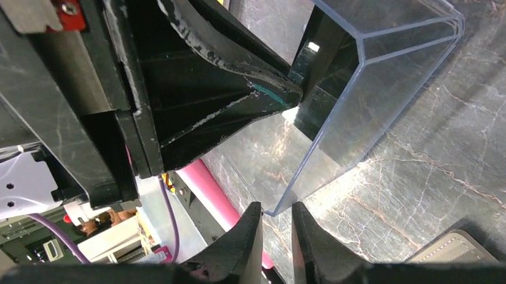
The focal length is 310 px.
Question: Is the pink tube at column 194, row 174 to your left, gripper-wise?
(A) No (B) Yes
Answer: B

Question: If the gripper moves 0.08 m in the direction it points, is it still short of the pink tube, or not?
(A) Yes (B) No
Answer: A

